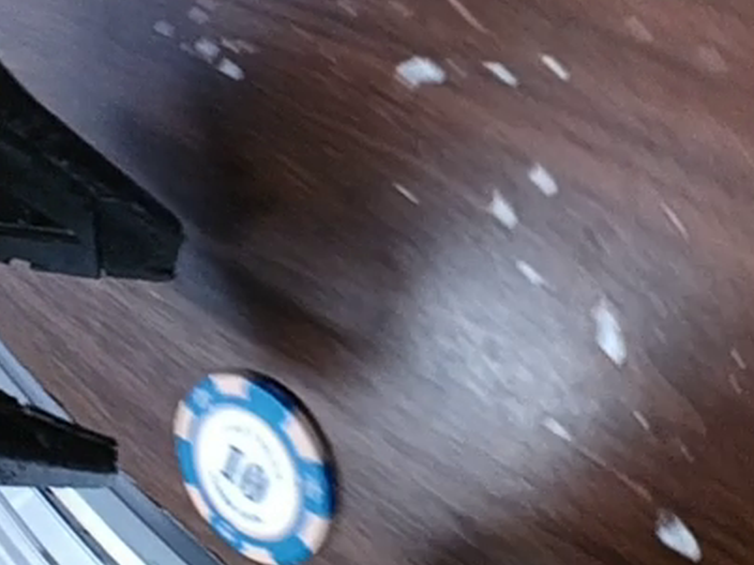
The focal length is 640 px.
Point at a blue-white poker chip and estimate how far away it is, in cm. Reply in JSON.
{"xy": [259, 475], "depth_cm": 11.9}
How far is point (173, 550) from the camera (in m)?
0.14
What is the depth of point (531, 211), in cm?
8.7
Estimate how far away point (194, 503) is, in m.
0.14
